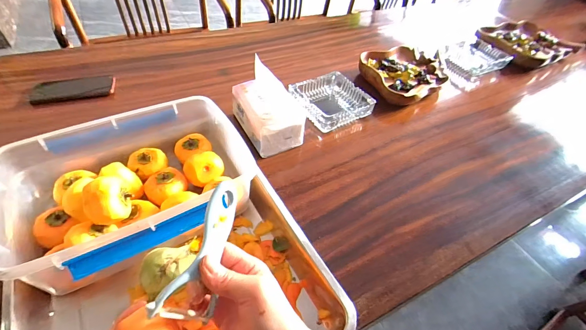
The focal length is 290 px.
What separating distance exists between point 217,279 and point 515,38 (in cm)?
128.0

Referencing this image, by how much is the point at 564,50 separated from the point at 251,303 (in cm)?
130.6

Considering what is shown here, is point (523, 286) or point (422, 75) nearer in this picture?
point (422, 75)

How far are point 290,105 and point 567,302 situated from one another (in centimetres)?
161.5

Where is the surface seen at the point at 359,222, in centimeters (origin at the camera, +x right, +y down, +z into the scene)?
(11.4, 9.8, 49.0)

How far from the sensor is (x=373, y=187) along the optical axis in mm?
541

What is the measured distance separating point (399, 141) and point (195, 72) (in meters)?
0.556

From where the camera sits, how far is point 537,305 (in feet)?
3.957

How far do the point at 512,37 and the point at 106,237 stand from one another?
52.12 inches

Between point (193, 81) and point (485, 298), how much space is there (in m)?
1.388

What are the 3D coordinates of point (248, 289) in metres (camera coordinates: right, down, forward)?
(-0.035, 0.100, 0.229)

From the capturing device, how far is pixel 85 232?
1.138 feet

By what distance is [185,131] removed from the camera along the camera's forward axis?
0.539 meters

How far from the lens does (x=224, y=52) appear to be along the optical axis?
0.861 m

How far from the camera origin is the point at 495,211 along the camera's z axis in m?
0.541

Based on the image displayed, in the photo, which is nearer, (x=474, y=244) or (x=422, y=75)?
(x=474, y=244)

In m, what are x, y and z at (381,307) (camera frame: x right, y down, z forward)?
(0.124, 0.199, 0.400)

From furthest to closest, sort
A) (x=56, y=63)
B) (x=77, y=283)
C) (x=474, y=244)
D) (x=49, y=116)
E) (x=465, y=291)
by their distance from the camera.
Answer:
(x=465, y=291)
(x=56, y=63)
(x=49, y=116)
(x=474, y=244)
(x=77, y=283)

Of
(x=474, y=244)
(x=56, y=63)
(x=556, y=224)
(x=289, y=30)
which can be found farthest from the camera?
(x=556, y=224)

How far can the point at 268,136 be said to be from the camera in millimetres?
529

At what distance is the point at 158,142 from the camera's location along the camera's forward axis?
53.2cm

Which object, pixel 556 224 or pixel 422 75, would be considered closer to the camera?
pixel 422 75

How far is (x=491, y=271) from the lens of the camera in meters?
1.248
